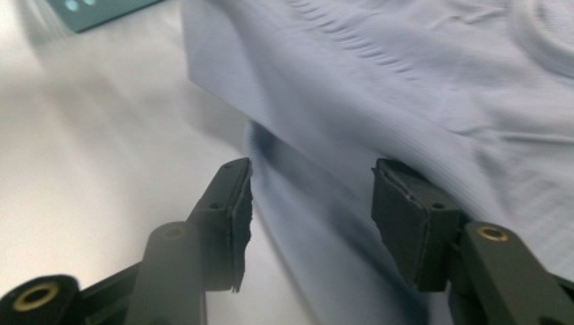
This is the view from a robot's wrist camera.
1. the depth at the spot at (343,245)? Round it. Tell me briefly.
The spot at (343,245) sits about 5 in away.
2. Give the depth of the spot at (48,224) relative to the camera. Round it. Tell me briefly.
Approximately 6 in.
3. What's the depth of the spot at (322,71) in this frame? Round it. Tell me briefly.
The spot at (322,71) sits about 4 in away.
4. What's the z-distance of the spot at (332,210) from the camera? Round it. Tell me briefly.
It's 5 in away.
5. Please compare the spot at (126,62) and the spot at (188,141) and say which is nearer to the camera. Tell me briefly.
The spot at (188,141) is the nearer one.
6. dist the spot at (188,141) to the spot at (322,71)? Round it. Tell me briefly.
It comes to 4 in.
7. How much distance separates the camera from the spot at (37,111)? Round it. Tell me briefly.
Its depth is about 8 in.
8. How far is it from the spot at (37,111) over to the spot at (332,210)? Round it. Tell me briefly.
Around 9 in, point to point.
